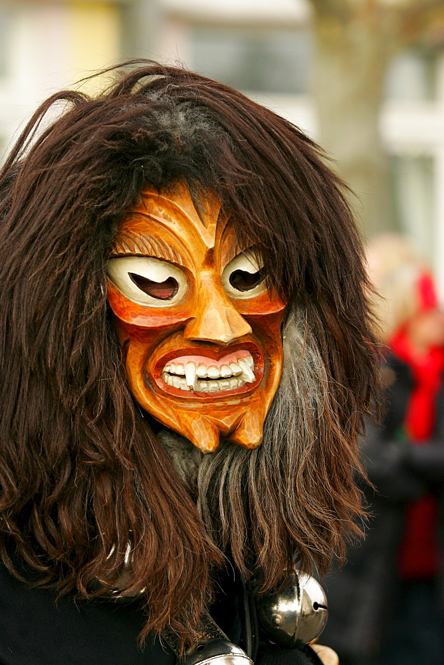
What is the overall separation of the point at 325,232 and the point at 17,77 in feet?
23.7

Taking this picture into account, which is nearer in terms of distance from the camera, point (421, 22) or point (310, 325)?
point (310, 325)

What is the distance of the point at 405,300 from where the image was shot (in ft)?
16.9

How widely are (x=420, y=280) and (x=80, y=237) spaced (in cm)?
314

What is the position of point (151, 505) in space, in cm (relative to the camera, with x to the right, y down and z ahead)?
(-10, 24, 223)

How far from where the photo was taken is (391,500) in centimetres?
480

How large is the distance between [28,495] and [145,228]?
0.40 m

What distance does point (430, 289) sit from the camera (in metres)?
5.25

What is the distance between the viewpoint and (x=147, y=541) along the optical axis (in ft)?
7.23

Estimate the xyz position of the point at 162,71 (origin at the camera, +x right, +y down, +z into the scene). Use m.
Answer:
(-0.09, -0.39, 2.38)

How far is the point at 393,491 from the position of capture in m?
4.76

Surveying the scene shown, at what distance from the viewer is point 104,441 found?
2.19m

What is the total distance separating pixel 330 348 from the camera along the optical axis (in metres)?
2.46

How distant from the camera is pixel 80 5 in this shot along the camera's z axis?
9.20 metres

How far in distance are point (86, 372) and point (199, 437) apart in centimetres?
18

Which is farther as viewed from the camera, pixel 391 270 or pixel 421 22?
pixel 421 22

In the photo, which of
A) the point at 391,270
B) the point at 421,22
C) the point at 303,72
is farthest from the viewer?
the point at 303,72

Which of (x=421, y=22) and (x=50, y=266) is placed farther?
(x=421, y=22)

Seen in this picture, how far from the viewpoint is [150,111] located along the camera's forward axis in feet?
7.32

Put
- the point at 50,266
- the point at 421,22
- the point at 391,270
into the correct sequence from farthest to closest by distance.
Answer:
the point at 421,22, the point at 391,270, the point at 50,266

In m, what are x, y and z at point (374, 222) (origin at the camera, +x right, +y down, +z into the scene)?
(0.72, -0.52, 7.56)

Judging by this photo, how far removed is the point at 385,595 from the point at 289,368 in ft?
8.59

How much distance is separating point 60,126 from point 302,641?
3.02 feet
